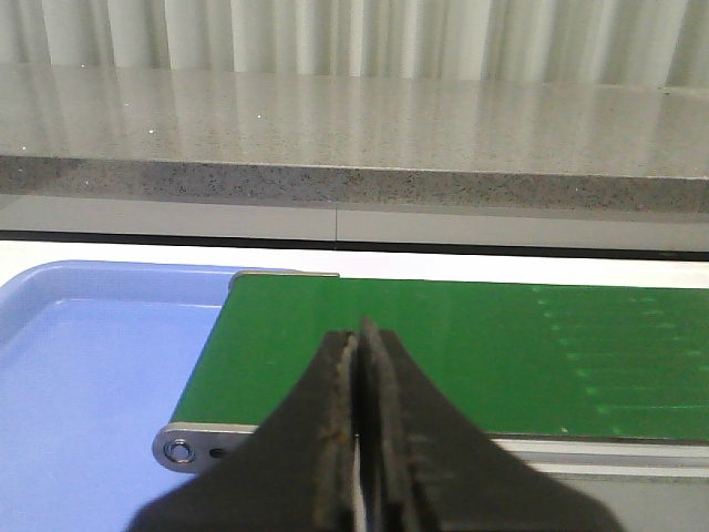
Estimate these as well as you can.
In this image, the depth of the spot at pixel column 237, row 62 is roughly 976 mm.
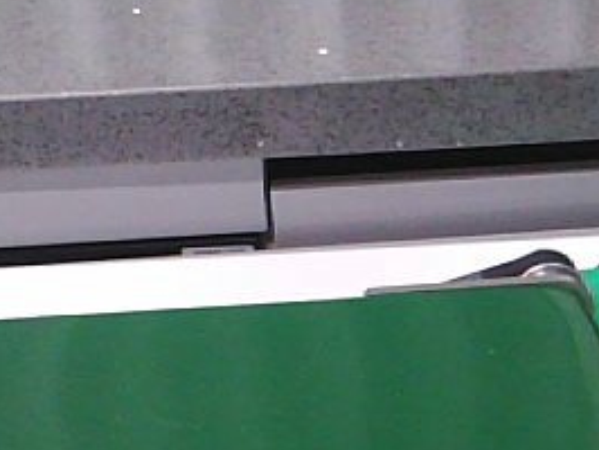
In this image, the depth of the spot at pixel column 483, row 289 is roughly 360 mm.
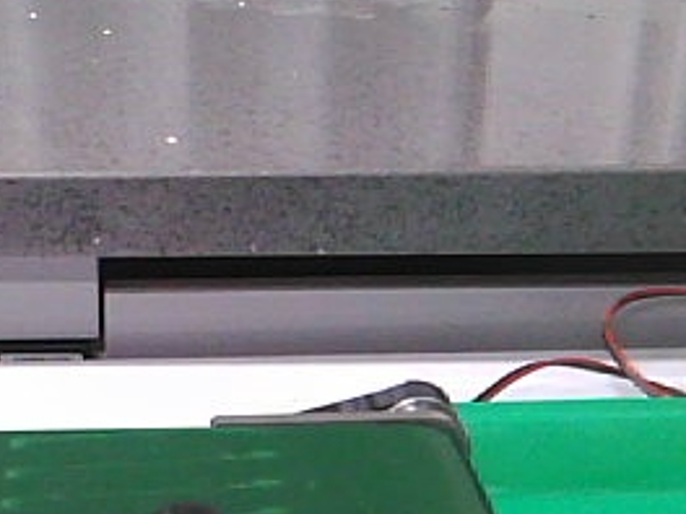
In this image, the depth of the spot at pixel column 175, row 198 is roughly 496 mm.
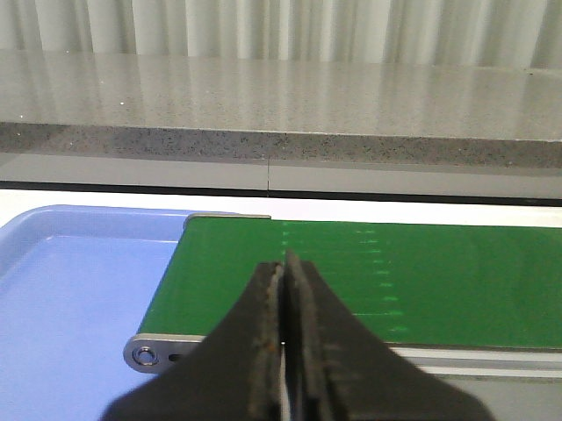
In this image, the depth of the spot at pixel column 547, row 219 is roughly 549 mm.
